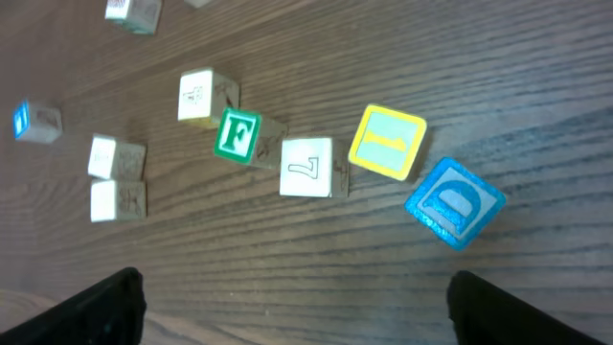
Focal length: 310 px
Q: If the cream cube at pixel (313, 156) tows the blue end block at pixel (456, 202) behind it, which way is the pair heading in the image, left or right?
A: Left.
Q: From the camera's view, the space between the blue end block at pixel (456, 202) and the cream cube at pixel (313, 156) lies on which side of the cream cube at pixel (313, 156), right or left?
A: Right.
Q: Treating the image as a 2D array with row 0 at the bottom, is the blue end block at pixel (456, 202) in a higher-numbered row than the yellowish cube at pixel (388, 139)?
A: No.
